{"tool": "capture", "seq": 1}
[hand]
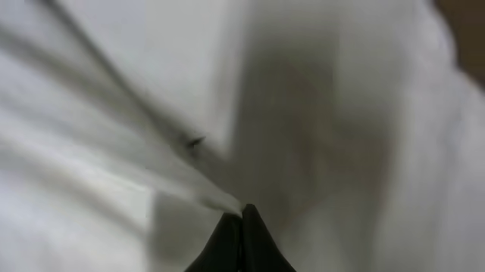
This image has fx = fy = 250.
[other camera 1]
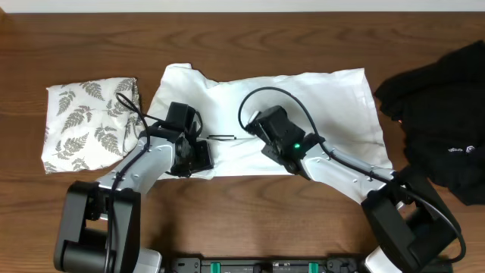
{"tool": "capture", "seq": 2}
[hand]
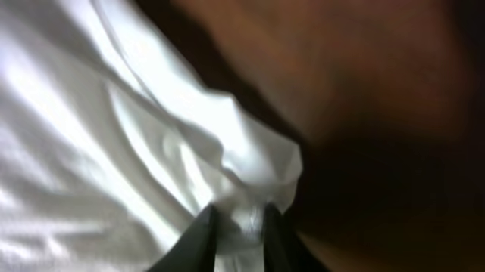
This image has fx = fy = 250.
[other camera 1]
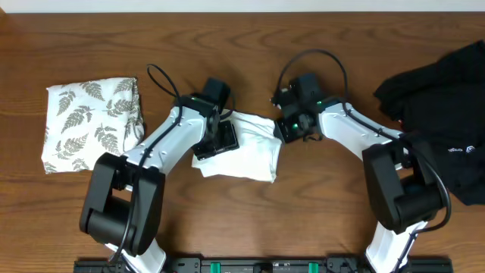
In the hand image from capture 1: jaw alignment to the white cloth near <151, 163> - 0.039m left / 0.014m up
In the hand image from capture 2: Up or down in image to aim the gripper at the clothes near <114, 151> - up
